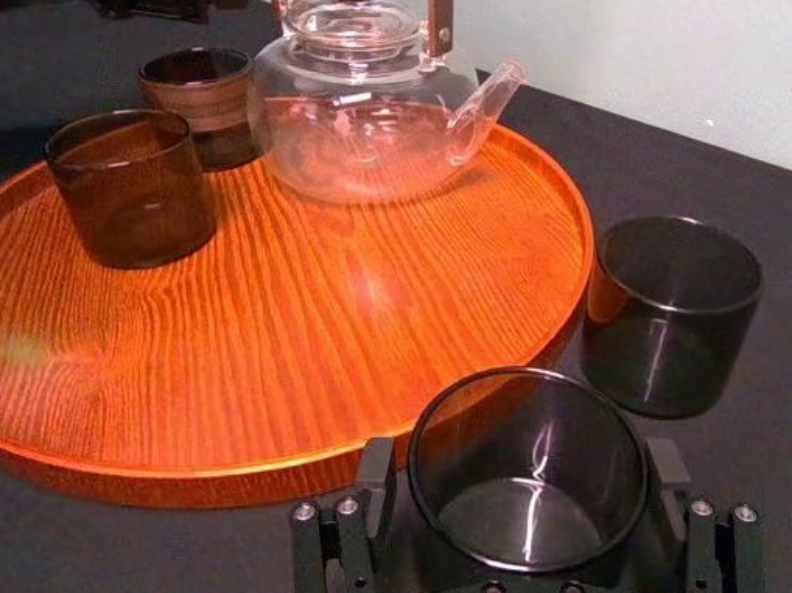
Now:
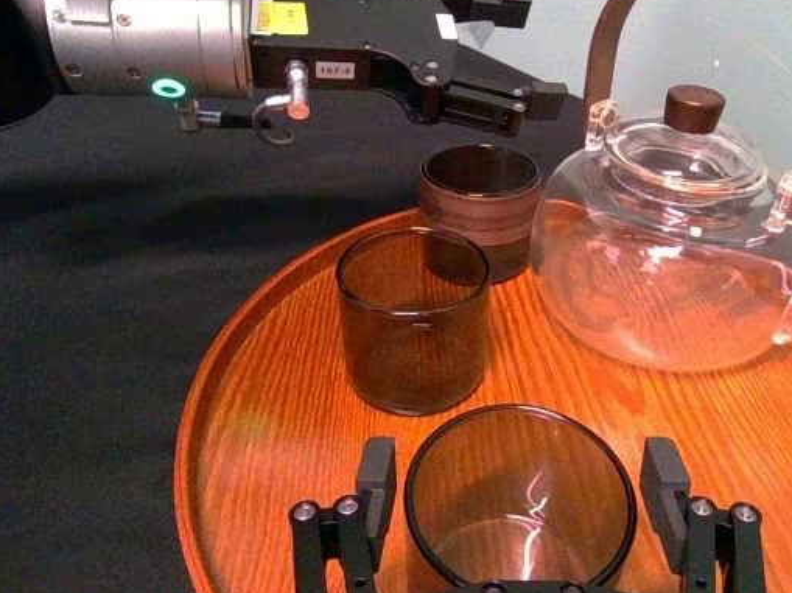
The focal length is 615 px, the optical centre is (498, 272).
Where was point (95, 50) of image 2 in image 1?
out of view
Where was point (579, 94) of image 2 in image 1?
hidden
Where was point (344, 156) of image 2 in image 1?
[85, 89]
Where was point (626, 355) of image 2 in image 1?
[341, 198]
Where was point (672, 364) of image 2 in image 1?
[374, 195]
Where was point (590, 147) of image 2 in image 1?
[287, 33]
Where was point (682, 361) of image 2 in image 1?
[381, 191]
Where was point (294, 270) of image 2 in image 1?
[26, 177]
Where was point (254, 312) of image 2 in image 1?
out of view
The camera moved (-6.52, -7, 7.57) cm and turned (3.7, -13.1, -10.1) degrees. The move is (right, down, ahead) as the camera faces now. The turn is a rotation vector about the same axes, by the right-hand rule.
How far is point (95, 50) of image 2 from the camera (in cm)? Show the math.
Same point in image 1: out of view, so can't triangulate
Depth by eye ≈ 26.0 cm
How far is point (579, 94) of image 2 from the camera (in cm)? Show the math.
Same point in image 1: hidden, so can't triangulate
Depth by eye ≈ 65.5 cm
